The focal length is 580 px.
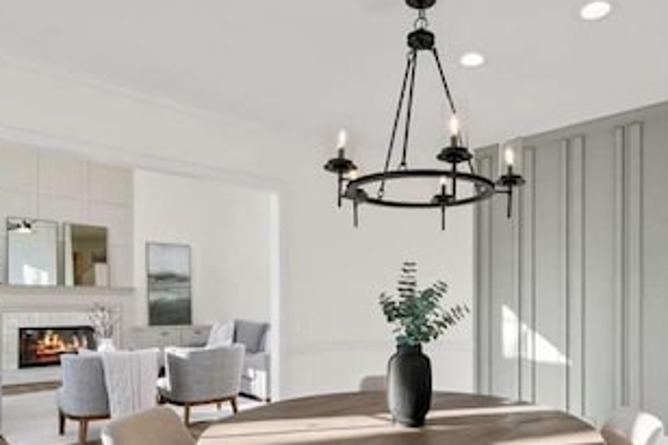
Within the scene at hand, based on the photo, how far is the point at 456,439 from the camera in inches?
74.3

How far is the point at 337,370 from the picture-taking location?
4514 mm

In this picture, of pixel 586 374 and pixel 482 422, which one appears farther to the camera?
pixel 586 374

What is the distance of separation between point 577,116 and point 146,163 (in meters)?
2.83

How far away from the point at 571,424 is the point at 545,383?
7.05ft

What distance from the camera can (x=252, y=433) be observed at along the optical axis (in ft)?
6.65

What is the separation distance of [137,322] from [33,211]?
2099 mm

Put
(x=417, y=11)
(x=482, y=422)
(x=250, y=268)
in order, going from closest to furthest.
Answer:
1. (x=482, y=422)
2. (x=417, y=11)
3. (x=250, y=268)

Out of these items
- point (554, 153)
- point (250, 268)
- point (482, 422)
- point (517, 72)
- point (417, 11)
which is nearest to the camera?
point (482, 422)

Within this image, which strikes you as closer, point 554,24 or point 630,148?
point 554,24

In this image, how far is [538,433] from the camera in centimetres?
194

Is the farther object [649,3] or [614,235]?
[614,235]

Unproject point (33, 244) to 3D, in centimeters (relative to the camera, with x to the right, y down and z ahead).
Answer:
(-416, 38, 883)

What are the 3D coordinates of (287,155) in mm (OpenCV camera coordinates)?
(-309, -465, 4451)

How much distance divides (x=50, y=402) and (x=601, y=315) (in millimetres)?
6286

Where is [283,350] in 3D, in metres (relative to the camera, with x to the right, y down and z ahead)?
(-0.35, 0.96, 4.28)

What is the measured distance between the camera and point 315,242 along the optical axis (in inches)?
179

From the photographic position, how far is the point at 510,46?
2932 mm

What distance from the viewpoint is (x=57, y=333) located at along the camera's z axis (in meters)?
8.70

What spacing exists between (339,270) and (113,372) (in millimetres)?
2105

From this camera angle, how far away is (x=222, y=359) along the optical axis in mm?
5707

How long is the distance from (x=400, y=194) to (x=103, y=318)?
511cm

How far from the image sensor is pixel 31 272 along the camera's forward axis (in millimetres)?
8739
